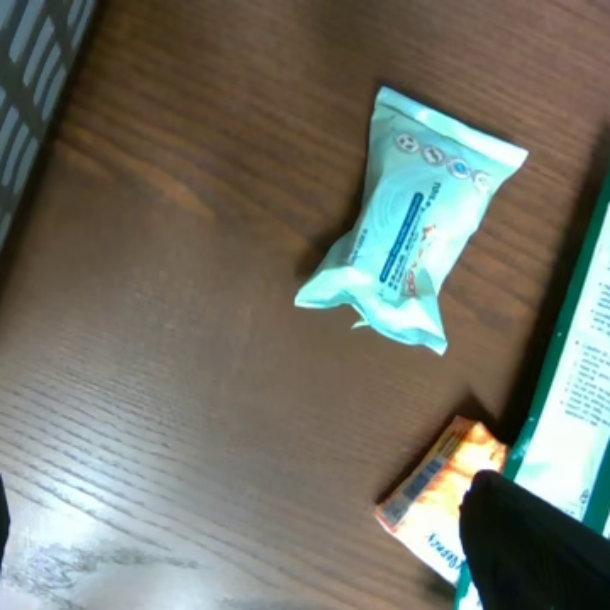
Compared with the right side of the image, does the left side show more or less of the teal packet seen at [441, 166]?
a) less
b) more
a) less
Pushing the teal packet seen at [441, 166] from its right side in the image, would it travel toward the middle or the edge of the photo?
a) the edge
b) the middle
b) the middle
